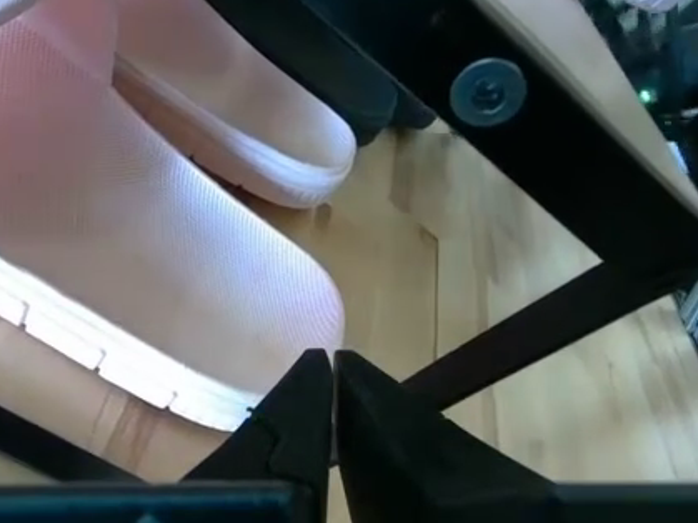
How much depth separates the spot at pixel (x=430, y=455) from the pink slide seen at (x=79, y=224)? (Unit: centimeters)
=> 9.7
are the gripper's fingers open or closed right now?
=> closed, or very nearly
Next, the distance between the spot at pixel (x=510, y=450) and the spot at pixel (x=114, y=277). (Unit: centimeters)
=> 21.9
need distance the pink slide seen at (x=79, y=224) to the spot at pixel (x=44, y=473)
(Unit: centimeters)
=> 7.5
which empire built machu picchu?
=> the inca empire built it in the 15th century.
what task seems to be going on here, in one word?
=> tidying, maybe
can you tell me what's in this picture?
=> a pair of pale pink slides sits on a light wood surface next to a black metal frame, with dark gripper fingers at the bottom edge.
